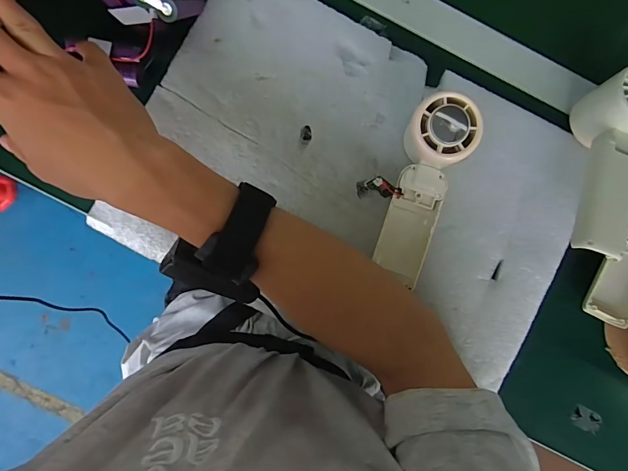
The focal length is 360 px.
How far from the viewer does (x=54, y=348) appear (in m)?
1.071

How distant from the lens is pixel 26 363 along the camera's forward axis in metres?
1.056

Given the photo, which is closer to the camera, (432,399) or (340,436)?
(432,399)

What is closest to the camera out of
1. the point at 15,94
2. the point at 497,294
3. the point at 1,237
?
the point at 15,94

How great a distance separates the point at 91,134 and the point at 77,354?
1.096m

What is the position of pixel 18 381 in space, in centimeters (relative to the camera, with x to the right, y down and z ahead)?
(-80.8, 40.3, 105.6)

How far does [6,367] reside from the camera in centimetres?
104.0

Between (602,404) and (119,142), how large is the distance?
18.95 inches

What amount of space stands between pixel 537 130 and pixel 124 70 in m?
0.379

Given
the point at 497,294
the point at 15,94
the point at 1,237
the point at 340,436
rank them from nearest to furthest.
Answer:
1. the point at 15,94
2. the point at 340,436
3. the point at 497,294
4. the point at 1,237

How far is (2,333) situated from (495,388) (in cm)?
127.8

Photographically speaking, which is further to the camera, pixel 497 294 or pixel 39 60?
pixel 497 294

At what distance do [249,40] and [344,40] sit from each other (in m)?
0.087

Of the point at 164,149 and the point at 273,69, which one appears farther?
the point at 273,69

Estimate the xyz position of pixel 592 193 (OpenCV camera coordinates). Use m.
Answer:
(0.226, -0.034, 0.270)

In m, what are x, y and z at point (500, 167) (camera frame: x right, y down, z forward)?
(0.177, -0.064, 0.322)

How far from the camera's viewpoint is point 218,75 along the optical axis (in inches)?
13.18

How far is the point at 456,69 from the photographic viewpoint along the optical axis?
1.073 ft

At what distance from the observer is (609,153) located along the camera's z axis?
0.885 ft

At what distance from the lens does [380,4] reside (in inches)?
13.52

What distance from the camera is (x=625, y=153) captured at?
0.279 meters

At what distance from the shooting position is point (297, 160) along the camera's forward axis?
0.332 meters

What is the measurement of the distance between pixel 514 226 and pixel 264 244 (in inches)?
9.20
